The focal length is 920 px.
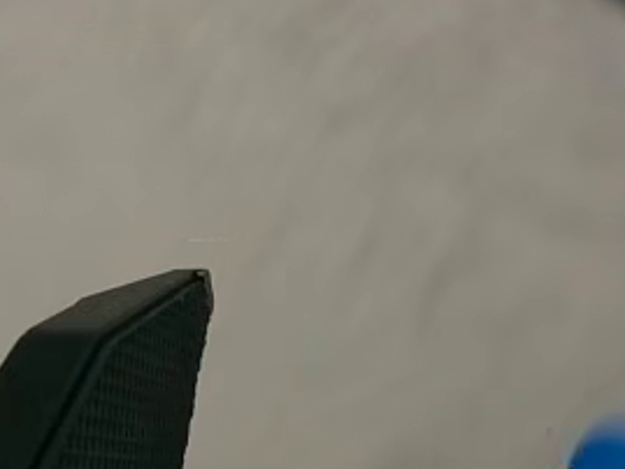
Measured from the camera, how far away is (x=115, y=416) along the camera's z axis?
0.078m

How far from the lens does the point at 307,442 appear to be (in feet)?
0.457

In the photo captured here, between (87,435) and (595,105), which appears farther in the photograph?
(595,105)

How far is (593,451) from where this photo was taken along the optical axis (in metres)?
0.133

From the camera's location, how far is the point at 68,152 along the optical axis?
0.175 meters

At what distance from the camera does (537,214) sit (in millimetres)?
175

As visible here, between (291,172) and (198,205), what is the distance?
0.019 meters

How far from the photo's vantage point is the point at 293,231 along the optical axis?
0.168 m

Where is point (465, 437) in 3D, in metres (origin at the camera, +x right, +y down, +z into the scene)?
(0.024, 0.032, 0.143)

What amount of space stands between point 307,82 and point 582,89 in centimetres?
6.0

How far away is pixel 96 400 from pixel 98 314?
1.3cm

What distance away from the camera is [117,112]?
0.183 meters

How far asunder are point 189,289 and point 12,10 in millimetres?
127

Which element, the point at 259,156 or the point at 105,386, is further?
the point at 259,156

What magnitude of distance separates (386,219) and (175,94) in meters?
0.051

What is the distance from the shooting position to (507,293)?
163 millimetres

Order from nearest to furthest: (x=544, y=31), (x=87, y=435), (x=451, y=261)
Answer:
(x=87, y=435)
(x=451, y=261)
(x=544, y=31)

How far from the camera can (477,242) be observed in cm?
16.9

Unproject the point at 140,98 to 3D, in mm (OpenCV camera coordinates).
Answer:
(-34, -27, 186)

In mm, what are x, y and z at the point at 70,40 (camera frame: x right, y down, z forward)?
(-50, -40, 196)

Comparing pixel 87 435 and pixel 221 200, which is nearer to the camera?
pixel 87 435

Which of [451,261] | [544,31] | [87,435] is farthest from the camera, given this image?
[544,31]

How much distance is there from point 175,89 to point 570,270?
0.086 m
